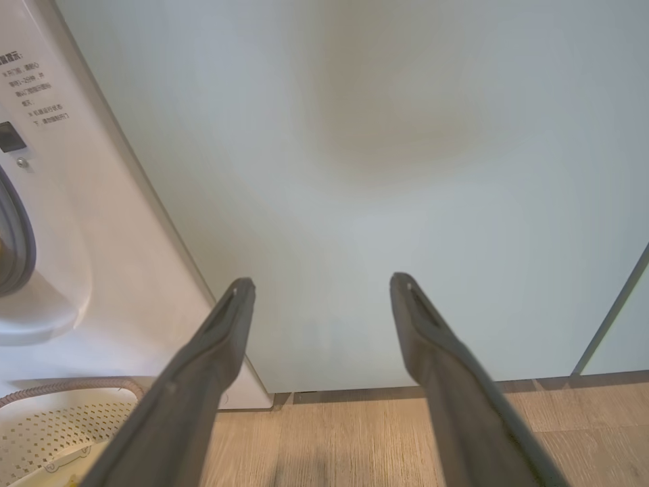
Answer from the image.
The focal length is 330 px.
Q: If I'm looking through this camera, how far away is the point at <242, 203>?
1. 26.1 cm
2. 46.7 cm
A: 1
Q: Of the two, the point at <69, 74> and the point at <126, 214>, which one is farther back?
1. the point at <126, 214>
2. the point at <69, 74>
A: 1
Q: What depth does the camera see the point at <284, 52> at?
1. 19.0 cm
2. 28.3 cm
A: 1
Q: Distance from camera to the point at <19, 234>: does it exceed 20 cm?
1. Yes
2. No
A: 1
Q: Distance from the point at <242, 203> to the point at <69, 74>?
1. 30.0 cm
2. 65.9 cm
3. 13.6 cm
4. 144.9 cm
A: 3
Q: In this picture, how far from the camera is the point at <299, 169>?
1. 74.3 cm
2. 23.9 cm
3. 42.2 cm
A: 2
